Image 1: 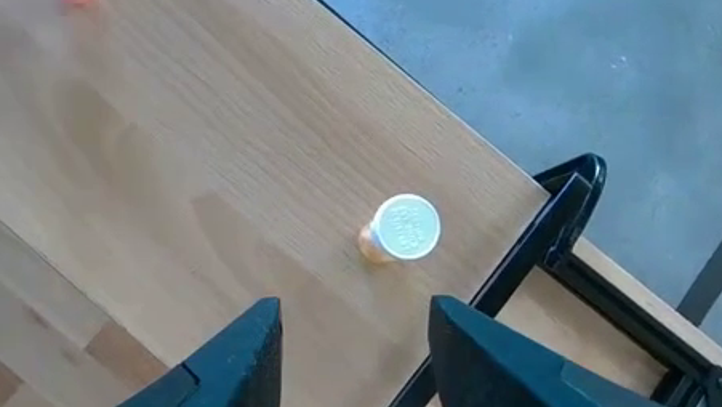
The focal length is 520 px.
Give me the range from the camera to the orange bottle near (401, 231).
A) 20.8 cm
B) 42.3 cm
A
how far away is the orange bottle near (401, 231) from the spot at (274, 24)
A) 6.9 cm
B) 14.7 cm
B
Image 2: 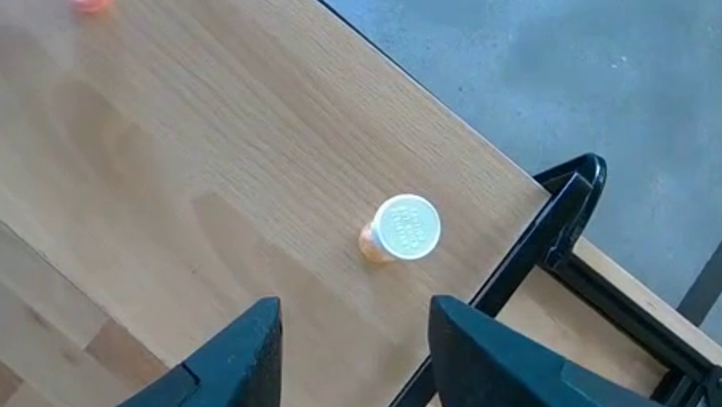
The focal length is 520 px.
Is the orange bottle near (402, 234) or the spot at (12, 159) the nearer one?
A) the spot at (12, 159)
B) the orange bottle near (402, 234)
B
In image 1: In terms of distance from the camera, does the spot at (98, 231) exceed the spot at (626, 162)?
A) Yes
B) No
B
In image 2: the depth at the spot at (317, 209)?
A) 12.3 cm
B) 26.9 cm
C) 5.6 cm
B
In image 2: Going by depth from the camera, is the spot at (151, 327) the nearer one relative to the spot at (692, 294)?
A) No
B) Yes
B
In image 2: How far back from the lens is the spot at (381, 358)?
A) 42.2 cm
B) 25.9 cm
B
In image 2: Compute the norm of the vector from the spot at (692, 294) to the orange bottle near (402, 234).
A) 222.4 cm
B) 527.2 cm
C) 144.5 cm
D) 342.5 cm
C
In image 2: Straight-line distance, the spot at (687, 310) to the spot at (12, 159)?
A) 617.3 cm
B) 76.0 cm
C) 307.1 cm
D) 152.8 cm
D
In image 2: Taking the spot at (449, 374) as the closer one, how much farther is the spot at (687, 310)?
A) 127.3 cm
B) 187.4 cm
A
